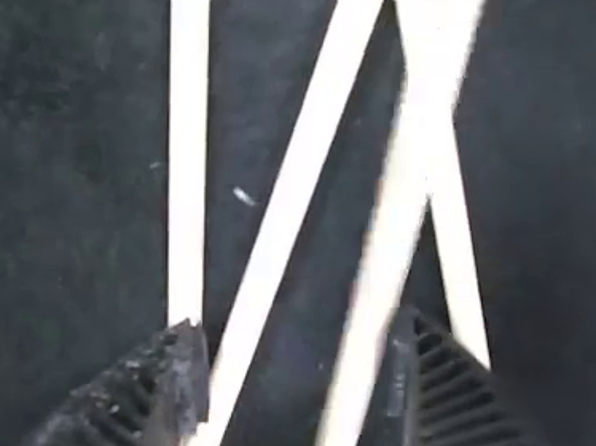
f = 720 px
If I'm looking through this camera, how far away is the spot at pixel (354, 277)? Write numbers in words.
Thirteen centimetres
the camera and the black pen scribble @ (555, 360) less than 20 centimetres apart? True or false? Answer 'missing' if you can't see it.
missing
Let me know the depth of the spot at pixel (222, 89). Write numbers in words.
Twelve centimetres
